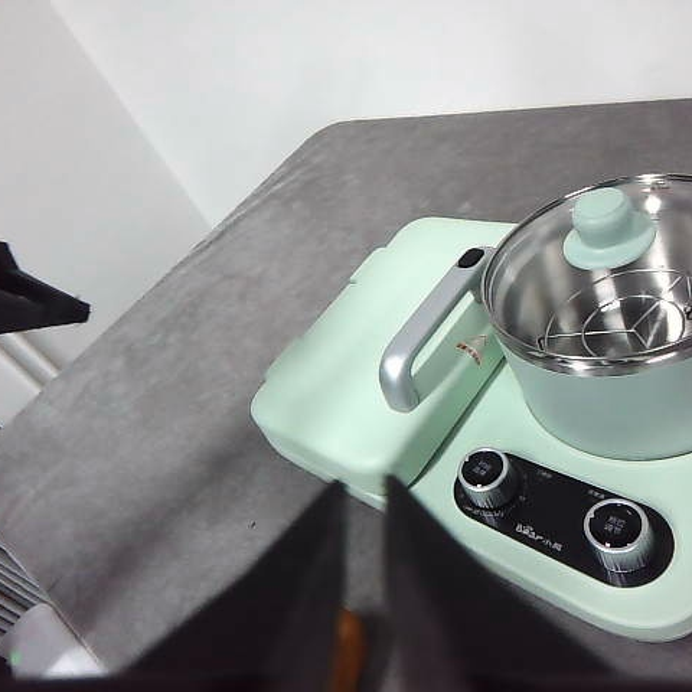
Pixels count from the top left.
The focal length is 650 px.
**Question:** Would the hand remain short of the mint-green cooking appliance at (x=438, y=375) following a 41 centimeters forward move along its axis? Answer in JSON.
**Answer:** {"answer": false}

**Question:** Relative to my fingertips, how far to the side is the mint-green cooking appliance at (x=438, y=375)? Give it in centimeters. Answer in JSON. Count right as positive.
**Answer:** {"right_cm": 5.3}

